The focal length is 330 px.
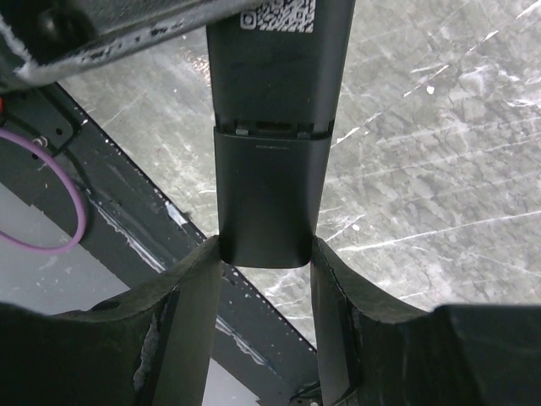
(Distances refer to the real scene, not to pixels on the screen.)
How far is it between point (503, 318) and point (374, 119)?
10.95 inches

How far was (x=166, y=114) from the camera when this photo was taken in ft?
0.99

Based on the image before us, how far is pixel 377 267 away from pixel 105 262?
30.3 cm

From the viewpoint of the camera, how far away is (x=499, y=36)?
0.842 feet

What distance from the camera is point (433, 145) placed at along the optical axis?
0.973 feet

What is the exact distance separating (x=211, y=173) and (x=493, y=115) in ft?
0.84

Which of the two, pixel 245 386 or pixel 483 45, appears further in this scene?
pixel 245 386

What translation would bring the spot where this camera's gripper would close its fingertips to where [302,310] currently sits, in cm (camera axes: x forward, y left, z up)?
(24.1, -3.5, -11.0)

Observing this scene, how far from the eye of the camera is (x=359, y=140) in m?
0.30

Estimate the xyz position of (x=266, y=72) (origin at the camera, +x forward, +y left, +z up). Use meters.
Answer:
(0.094, 0.003, 0.037)

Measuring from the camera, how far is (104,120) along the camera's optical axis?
0.31 meters

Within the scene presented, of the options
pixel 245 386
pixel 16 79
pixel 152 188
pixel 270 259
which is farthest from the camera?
pixel 245 386

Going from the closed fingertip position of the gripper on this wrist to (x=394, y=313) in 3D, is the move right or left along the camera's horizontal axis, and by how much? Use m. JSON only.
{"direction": "right", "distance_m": 0.029}

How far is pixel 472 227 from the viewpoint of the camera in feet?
1.08

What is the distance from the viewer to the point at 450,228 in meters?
0.33

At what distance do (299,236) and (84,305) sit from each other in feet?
1.26

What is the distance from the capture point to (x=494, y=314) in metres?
0.03

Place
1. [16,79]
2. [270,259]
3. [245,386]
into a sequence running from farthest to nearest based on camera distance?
[245,386] > [270,259] > [16,79]

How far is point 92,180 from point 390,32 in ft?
1.01

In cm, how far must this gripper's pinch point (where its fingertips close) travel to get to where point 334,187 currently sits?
18.4

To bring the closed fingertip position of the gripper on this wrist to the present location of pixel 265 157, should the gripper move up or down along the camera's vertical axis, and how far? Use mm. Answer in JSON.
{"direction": "up", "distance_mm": 33}

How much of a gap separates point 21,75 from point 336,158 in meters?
0.26

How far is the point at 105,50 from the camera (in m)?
0.07

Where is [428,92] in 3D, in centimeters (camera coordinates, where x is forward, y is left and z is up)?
(27.8, -12.7, 9.1)

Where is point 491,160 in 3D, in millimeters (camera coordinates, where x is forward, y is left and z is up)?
(298, -194, 37)

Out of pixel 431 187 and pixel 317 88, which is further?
pixel 431 187

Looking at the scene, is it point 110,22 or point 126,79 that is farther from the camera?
point 126,79
